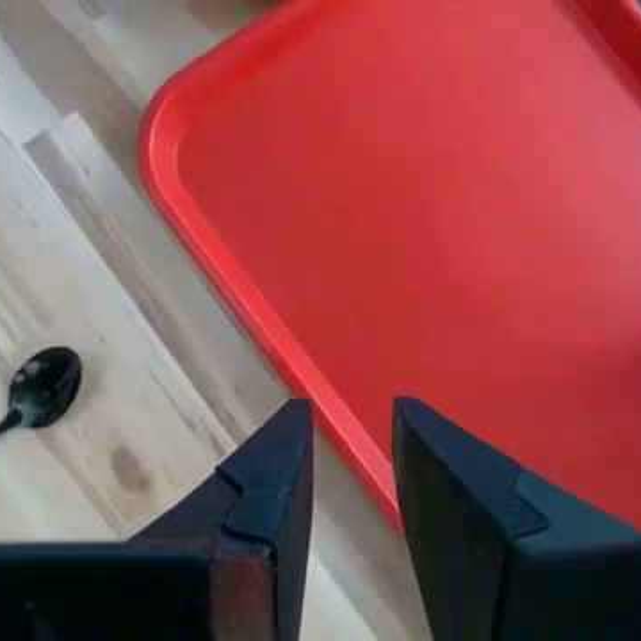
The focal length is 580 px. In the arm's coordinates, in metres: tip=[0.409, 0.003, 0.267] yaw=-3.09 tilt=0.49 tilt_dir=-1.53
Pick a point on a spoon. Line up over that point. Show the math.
Spoon: pixel (48, 376)
Going straight down, the gripper lands at: (315, 406)
Offset right in the image ≈ -0.165 m
Offset up in the image ≈ 0.018 m
Image right, in the arm's axes = (cos(yaw), sin(yaw)) = (cos(-3.09), sin(-3.09)) = (-0.999, -0.052)
Image up, in the arm's axes = (-sin(yaw), cos(yaw)) = (0.052, -0.999)
Move = offset right * image right + offset up * image up = -0.165 * (-0.999, -0.052) + 0.018 * (0.052, -0.999) = (0.166, -0.009) m
New position = tip + move = (0.409, 0.003) + (0.166, -0.009) = (0.575, -0.006) m
Distance to move = sqrt(0.166^2 + (-0.009)^2) = 0.166 m
Lined up before moving (within 0.02 m)? 0.166 >= 0.02, so no
